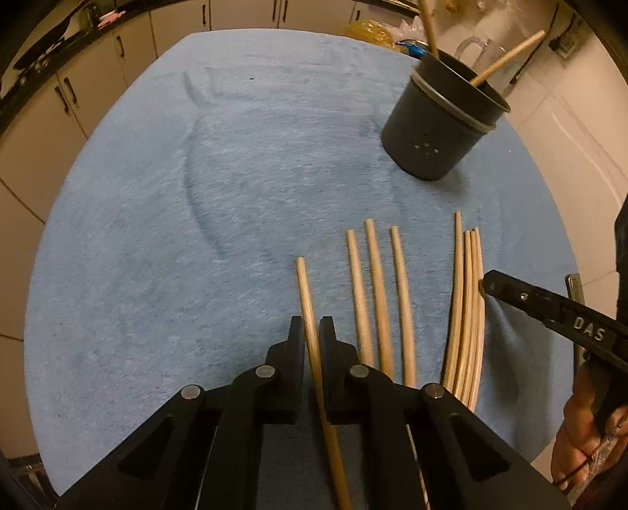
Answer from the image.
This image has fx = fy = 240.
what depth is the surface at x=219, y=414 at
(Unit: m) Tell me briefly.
Maybe 0.060 metres.

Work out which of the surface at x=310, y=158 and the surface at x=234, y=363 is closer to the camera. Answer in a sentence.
The surface at x=234, y=363 is the nearer one.

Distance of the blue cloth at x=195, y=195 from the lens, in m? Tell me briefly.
Maybe 0.146 metres.

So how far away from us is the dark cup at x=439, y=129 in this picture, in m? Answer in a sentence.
The camera is 0.143 metres from the dark cup at x=439, y=129.

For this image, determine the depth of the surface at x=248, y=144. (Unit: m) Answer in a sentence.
It's 0.172 metres away.

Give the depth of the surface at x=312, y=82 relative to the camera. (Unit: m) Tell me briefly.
0.226 metres or so.

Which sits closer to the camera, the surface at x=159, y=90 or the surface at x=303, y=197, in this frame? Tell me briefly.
Going with the surface at x=303, y=197.

